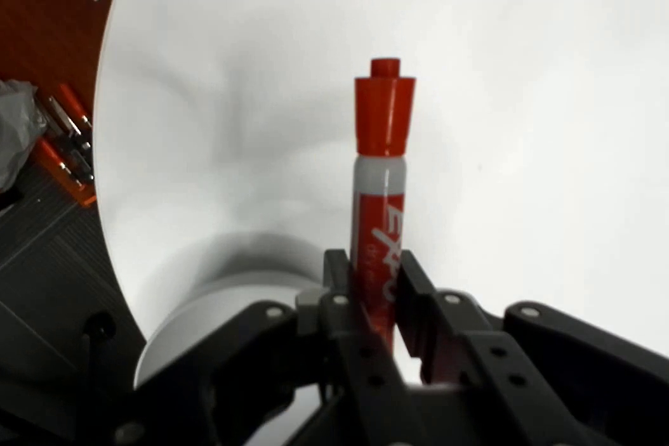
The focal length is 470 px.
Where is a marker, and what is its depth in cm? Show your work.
Location: (384, 91)
Edges: (353, 201), (403, 205)
Size in the image = sqrt((403 - 353)**2 + (205 - 201)**2) = 50 px
Real size ~ 1.5 cm
Depth = focal length * real size / size in the image = 470 * 1.5 / 50 = 14.1 cm
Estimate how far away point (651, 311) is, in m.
0.365
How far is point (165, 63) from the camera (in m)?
0.288
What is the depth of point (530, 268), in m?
0.350
